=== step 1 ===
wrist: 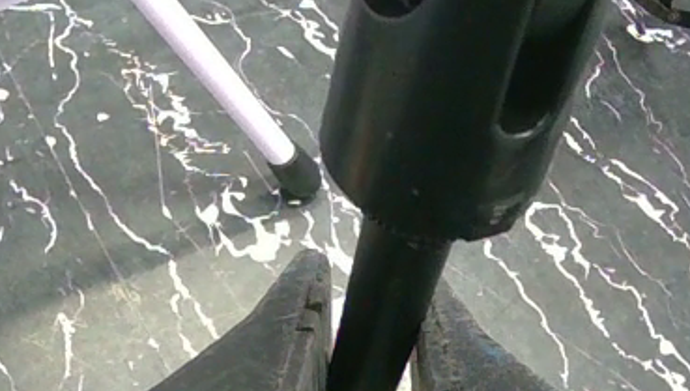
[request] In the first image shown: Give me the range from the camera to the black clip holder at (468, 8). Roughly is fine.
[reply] 73 millimetres
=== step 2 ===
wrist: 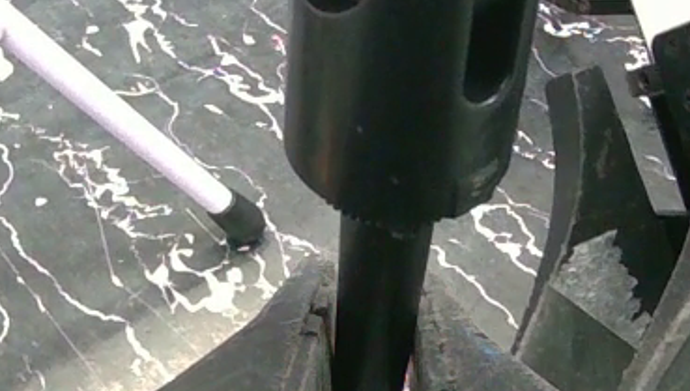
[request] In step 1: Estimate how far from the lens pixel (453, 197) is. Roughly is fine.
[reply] 85 millimetres
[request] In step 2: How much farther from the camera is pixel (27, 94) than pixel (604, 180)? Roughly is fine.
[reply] 220 millimetres
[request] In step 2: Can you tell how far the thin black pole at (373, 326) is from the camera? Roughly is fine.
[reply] 110 millimetres
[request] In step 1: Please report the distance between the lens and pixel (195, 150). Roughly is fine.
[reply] 396 millimetres
